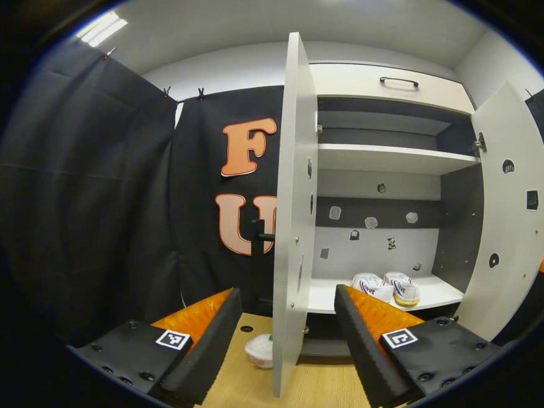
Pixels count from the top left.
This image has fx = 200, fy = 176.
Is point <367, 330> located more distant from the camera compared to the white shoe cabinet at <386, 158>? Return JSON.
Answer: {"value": false}
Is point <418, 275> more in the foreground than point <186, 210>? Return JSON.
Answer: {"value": true}
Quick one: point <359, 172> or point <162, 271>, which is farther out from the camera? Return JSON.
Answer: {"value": "point <162, 271>"}
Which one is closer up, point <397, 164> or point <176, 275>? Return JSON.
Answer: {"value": "point <397, 164>"}
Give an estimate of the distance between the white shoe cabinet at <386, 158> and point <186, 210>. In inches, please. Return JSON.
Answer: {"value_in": 36.0}
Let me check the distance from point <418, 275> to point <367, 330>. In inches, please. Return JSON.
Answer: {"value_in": 29.4}
